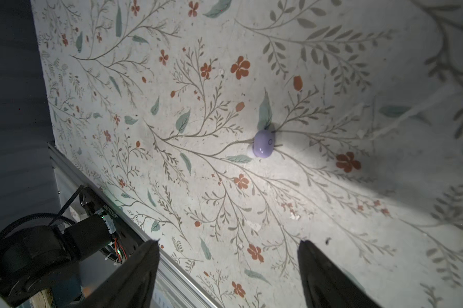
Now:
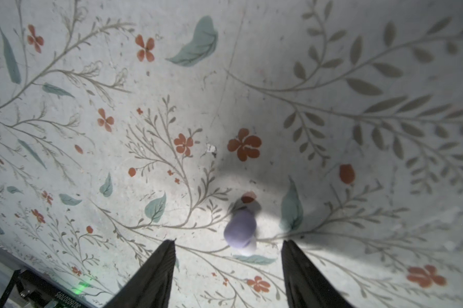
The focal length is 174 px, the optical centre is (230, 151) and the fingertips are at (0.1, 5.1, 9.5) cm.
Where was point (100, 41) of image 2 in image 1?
[170, 6]
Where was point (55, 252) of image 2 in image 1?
[111, 167]
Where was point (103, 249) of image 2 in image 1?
[143, 160]
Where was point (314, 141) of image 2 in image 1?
[279, 61]
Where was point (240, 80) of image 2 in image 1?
[241, 24]
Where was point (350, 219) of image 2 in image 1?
[299, 117]
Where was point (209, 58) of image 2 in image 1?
[226, 12]
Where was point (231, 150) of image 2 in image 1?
[232, 72]
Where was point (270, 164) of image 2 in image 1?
[254, 80]
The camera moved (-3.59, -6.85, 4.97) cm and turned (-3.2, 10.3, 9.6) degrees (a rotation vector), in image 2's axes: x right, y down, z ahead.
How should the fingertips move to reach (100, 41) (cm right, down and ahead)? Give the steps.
In image 1: (170, 6)
Lens distortion: small, but non-square pixels can throw off triangulation
Depth by eye ~ 9.5 cm
Right of the camera ~ -7.1 cm
Down from the camera ~ -5.6 cm
From the fingertips = (right, down, depth) - fingertips = (-7.1, -5.6, 9.5) - (0.1, 5.1, 9.5) = (-7.2, -10.7, 0.0) cm
Is that point where the fingertips would close? no
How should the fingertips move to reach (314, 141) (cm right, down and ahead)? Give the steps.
In image 1: (279, 61)
Lens distortion: small, but non-square pixels can throw off triangulation
Depth by eye ~ 7.9 cm
Right of the camera = (x - centre x) * depth / focal length = (314 - 230) * 7.9 / 174 = 3.8 cm
Down from the camera = (y - centre y) * depth / focal length = (141 - 151) * 7.9 / 174 = -0.5 cm
From the fingertips = (right, down, depth) - fingertips = (3.8, -0.5, 7.9) - (0.1, 5.1, 9.5) = (3.7, -5.6, -1.6) cm
Is that point where the fingertips would close? no
